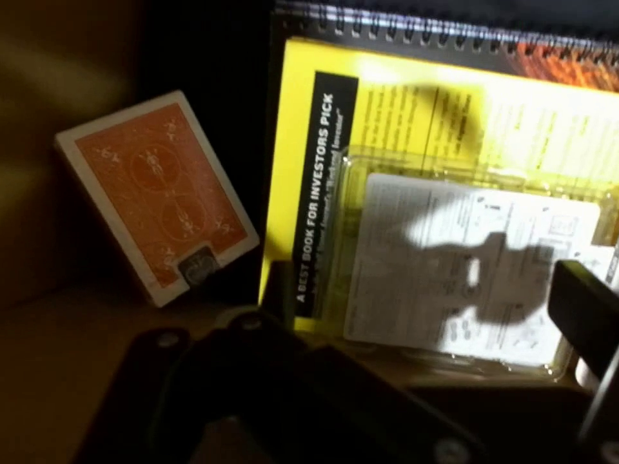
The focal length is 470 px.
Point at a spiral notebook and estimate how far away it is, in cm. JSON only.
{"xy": [605, 64], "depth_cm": 22.8}
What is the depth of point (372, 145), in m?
0.23
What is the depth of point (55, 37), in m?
0.22
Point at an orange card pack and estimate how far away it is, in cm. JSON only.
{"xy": [164, 194], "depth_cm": 25.1}
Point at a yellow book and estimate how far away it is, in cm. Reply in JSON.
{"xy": [405, 122], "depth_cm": 22.6}
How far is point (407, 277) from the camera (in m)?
0.23
